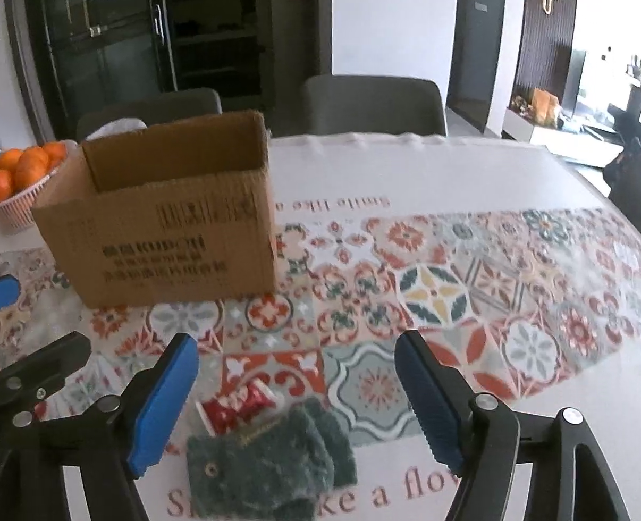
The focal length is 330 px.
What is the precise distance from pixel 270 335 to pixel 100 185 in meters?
0.297

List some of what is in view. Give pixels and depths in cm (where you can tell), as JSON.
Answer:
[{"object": "green cloth", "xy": [264, 463], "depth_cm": 19.6}, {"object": "box", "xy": [163, 213], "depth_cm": 24.6}, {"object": "counter", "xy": [605, 435]}]

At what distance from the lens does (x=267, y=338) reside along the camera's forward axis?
12.19 inches

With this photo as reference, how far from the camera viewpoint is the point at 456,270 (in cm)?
38.3

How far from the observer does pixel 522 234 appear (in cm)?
44.0

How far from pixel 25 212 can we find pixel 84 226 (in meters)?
0.367

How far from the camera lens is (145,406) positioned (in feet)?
0.226

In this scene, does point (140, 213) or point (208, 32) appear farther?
point (208, 32)

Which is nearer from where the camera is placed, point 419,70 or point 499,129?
point 419,70

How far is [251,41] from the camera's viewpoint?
8.484 ft

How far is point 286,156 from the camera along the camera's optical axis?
0.587 m

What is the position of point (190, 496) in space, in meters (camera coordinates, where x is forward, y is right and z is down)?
(0.194, -0.098, 0.189)

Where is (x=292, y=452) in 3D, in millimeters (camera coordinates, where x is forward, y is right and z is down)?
(204, -18, 136)

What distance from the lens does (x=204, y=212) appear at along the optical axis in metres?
0.254

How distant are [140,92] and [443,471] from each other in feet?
5.735

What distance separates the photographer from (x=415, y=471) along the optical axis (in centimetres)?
21.9

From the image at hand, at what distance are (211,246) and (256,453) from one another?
179 mm

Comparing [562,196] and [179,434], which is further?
[562,196]
